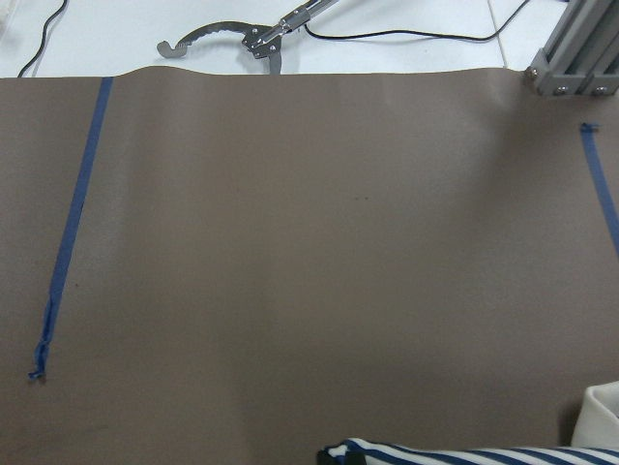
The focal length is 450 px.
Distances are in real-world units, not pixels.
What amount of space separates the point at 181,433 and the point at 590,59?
1.289ft

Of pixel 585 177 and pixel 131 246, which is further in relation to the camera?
pixel 585 177

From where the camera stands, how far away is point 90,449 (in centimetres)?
26.8

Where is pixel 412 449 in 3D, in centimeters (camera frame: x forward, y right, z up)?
(26.4, 6.0, -12.6)

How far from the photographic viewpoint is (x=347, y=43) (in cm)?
55.4

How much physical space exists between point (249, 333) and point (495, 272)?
0.571 feet

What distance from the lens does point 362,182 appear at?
0.34m

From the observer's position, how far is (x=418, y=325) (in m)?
0.30

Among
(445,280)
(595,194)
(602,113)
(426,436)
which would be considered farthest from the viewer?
(602,113)

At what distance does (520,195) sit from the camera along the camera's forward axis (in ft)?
1.11

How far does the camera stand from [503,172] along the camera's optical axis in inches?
13.68

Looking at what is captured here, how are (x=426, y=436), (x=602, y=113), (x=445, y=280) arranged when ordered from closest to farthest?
(x=426, y=436) → (x=445, y=280) → (x=602, y=113)

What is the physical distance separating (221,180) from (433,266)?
0.558 feet

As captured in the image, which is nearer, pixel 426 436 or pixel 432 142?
pixel 426 436

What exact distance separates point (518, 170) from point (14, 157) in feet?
1.30

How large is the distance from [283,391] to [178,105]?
24.6 centimetres

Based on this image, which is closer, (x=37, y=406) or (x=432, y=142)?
(x=37, y=406)

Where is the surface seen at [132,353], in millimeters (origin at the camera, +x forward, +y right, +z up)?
(292, -116, -77)

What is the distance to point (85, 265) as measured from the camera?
0.32 m

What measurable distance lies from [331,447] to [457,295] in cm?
12.7

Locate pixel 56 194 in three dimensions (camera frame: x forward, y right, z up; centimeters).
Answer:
(34.2, -19.3, 3.1)

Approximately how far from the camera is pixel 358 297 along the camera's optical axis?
1.004ft

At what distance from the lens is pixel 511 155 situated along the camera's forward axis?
1.163ft
